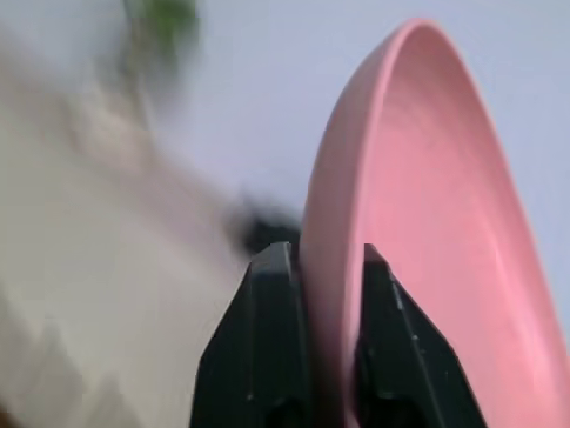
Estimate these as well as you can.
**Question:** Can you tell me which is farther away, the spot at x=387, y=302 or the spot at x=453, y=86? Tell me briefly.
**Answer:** That would be the spot at x=453, y=86.

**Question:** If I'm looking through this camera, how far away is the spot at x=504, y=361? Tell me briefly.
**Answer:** About 20 cm.

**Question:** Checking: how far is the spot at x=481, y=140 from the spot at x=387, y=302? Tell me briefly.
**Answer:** I'd say 15 cm.

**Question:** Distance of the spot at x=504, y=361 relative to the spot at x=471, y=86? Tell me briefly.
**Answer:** About 12 cm, straight-line.

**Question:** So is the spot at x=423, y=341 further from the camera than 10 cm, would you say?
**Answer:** Nope

